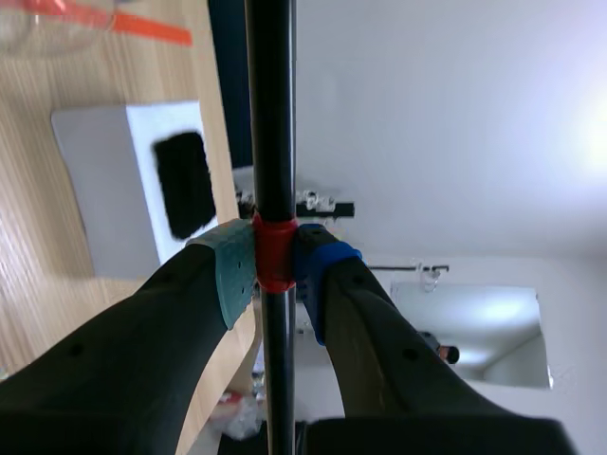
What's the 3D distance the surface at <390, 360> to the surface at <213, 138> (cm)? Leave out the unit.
54.8
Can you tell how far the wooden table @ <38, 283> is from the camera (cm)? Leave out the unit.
29.6
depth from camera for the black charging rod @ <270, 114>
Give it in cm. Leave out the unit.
10.3
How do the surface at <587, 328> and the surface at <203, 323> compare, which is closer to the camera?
surface at <203, 323>
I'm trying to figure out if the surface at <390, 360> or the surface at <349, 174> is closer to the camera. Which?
surface at <390, 360>
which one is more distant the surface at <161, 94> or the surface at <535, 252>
surface at <535, 252>
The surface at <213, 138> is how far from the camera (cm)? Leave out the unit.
56.4
